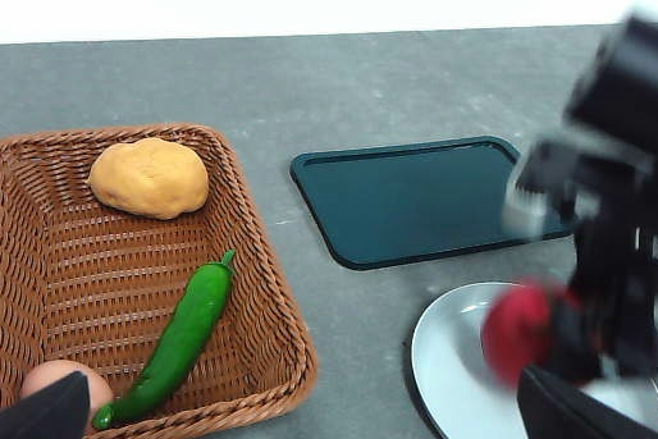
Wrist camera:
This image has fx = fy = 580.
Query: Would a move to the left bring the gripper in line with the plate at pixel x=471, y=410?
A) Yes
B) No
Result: B) No
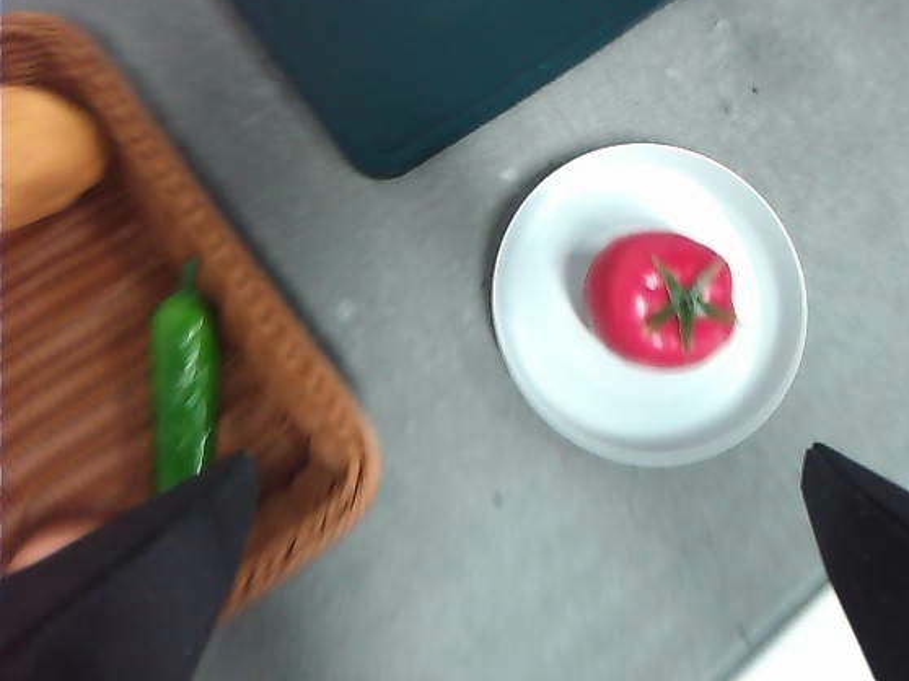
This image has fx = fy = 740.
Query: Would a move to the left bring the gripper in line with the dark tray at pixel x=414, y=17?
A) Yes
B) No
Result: A) Yes
